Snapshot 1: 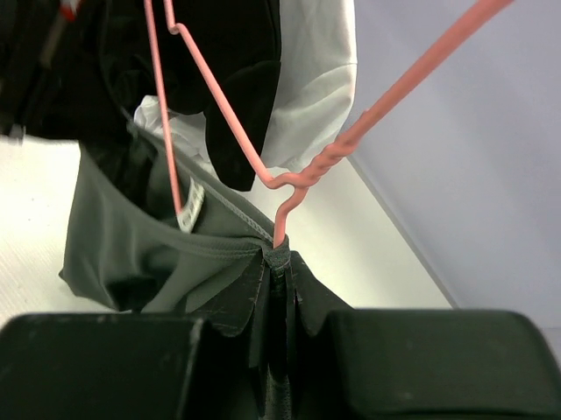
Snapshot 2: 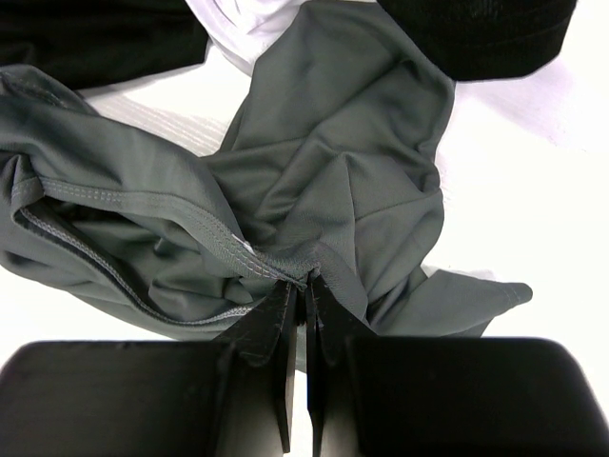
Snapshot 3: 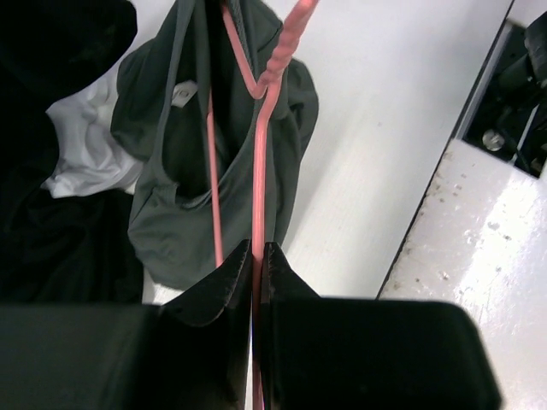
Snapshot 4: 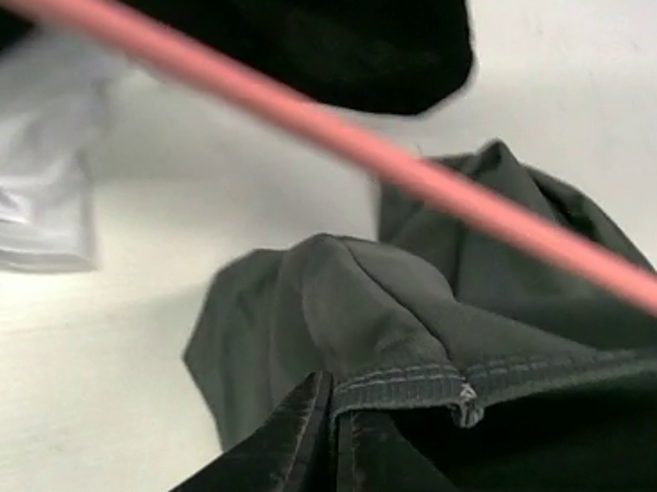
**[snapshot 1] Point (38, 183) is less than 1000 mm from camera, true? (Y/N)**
Y

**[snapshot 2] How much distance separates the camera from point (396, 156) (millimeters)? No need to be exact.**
240 mm

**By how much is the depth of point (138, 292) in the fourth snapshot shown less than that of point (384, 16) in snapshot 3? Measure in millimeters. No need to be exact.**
143 mm

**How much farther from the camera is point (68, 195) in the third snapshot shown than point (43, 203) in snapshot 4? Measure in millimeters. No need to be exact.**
74 mm

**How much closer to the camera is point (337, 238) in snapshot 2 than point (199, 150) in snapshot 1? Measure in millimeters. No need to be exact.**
296 mm

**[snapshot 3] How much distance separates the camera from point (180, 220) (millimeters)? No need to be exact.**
307 mm

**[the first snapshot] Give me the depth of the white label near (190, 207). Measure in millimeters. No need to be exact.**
183 mm

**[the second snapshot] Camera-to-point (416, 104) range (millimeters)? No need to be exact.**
243 mm

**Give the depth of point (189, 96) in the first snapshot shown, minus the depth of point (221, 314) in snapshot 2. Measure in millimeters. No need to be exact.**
213 mm

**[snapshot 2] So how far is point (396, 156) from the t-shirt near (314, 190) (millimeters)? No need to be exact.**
62 mm

